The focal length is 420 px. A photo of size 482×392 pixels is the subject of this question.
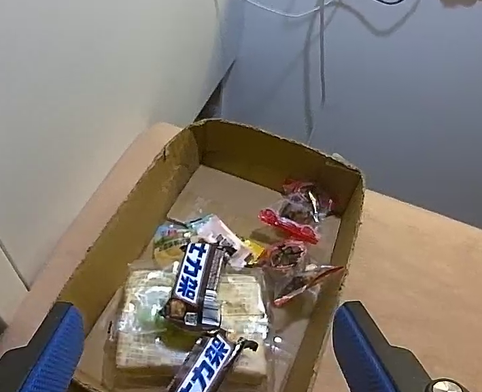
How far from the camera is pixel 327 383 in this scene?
29.8 centimetres

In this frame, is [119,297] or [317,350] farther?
[119,297]

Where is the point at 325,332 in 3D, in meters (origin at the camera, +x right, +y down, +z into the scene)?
(0.058, 0.092, 0.268)

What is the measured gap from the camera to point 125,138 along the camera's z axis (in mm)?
441

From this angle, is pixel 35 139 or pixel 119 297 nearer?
pixel 35 139

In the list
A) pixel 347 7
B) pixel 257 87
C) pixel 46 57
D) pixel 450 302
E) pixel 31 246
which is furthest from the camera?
pixel 257 87

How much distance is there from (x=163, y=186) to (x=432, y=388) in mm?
313

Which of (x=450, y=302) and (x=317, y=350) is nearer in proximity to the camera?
(x=317, y=350)

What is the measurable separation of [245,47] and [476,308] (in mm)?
633

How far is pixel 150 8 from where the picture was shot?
39.1 cm

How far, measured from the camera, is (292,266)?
31.2 cm

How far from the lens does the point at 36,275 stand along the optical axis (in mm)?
336

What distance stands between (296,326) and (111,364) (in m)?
0.148

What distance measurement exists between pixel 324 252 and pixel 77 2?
293 mm

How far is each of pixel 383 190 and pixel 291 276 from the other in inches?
26.87

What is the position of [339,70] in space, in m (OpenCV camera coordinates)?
(0.191, -0.238, 0.760)

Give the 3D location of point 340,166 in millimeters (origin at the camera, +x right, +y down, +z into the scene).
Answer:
(89, -26, 365)

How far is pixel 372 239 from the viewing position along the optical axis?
1.286 ft

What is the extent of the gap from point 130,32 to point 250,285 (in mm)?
258

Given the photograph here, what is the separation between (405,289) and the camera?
358mm

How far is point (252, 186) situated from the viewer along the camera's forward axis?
41.3 cm

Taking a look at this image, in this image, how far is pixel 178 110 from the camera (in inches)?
23.15

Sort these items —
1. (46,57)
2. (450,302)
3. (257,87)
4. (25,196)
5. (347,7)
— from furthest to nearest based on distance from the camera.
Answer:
(257,87) → (347,7) → (450,302) → (25,196) → (46,57)
